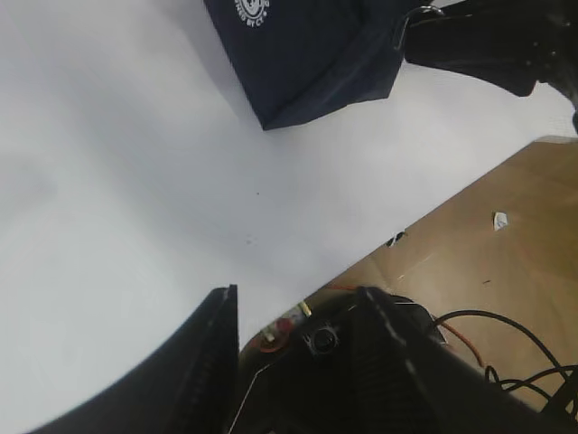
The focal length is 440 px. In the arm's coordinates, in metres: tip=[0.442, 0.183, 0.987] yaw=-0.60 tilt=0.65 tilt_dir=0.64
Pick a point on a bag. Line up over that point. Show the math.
Bag: at (307, 54)
Where the gripper would land: (218, 313)
Gap right in the image: about 0.038 m
Gap up in the image: about 0.162 m
Image right, in the arm's axes = (cos(yaw), sin(yaw)) = (cos(-0.60), sin(-0.60)) = (0.825, -0.565)
Image up, in the arm's axes = (-sin(yaw), cos(yaw)) = (0.565, 0.825)
Move = gap right * image right + gap up * image up = 0.038 * (0.825, -0.565) + 0.162 * (0.565, 0.825) = (0.123, 0.112) m
Goal = tip + move = (0.442, 0.183) + (0.123, 0.112) = (0.565, 0.295) m
Distance to move = sqrt(0.123^2 + 0.112^2) = 0.166 m
Lined up before moving (within 0.02 m)? 0.166 >= 0.02, so no
